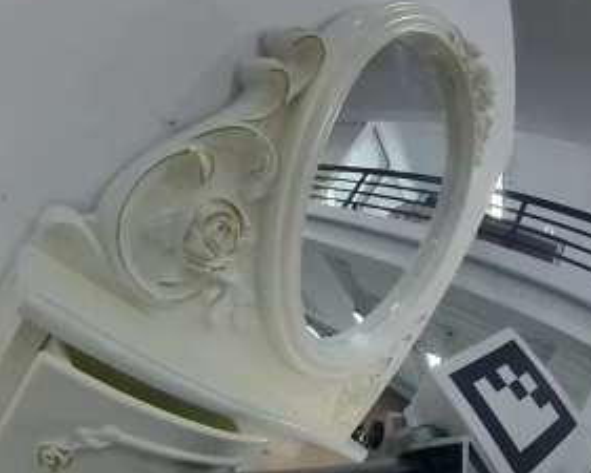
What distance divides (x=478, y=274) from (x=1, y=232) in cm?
367.1

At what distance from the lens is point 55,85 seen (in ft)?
0.69

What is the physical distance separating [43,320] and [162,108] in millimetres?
239

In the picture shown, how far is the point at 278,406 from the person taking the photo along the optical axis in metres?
0.44

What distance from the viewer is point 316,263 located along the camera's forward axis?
4567 millimetres

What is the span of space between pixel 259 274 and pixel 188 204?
11.8 cm

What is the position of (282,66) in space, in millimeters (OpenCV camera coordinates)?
(-7, -164, 311)

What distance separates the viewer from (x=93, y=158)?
0.24 meters

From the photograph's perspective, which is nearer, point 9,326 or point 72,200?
point 9,326

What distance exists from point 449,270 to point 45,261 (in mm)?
875

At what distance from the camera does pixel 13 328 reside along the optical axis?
0.324 feet

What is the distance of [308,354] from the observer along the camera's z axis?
0.43m

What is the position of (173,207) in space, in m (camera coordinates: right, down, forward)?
(-0.103, -0.029, 0.267)

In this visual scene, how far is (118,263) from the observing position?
0.23 meters

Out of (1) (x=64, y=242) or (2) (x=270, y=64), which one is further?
(2) (x=270, y=64)

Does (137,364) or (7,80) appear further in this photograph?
(7,80)

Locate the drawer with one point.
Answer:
[102, 446]

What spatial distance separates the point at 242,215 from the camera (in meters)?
0.30
